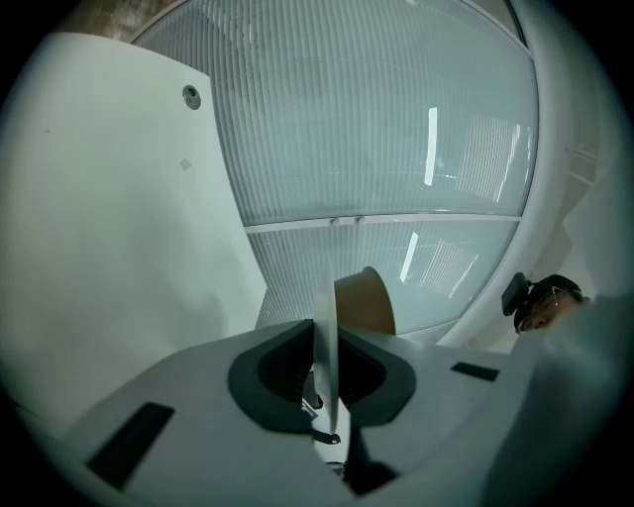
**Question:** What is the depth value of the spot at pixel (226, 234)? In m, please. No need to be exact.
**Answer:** 0.39 meters

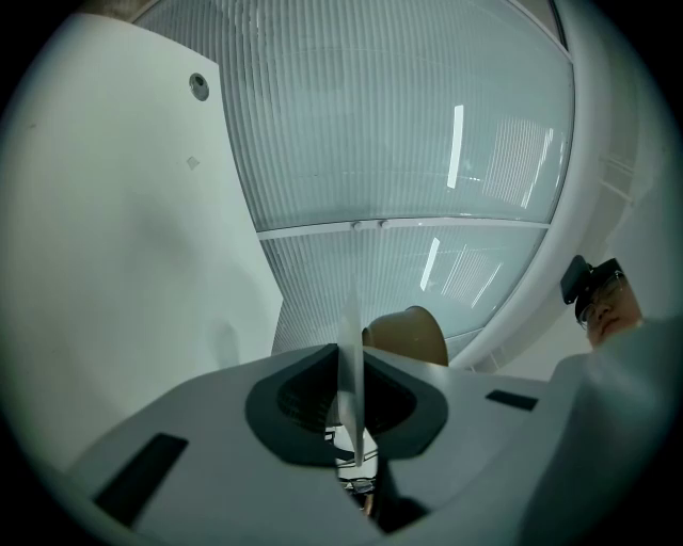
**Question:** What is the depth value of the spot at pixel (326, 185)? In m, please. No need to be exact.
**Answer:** 0.47 meters

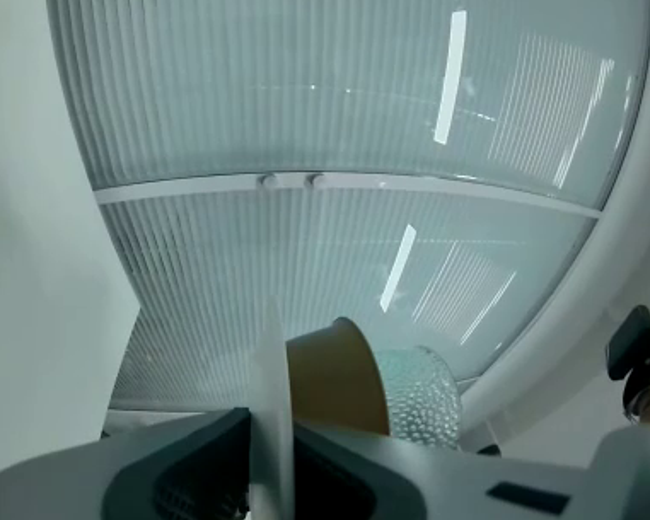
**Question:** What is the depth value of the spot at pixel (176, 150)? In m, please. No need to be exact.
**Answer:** 0.43 meters

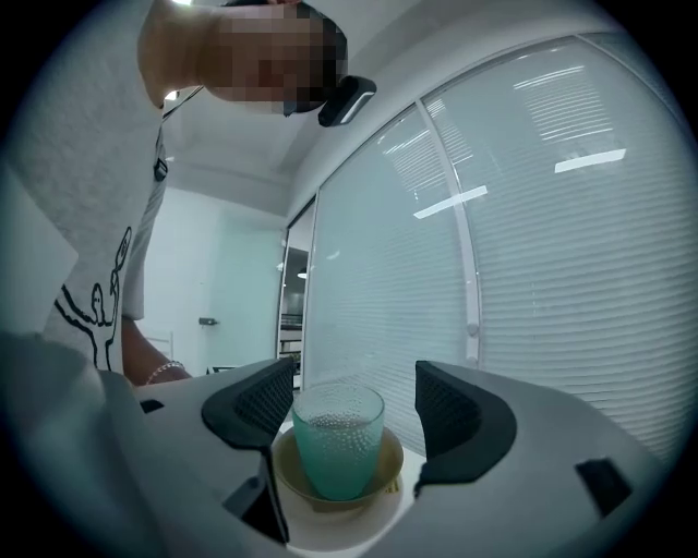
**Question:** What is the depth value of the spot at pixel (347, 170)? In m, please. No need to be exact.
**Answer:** 1.12 meters

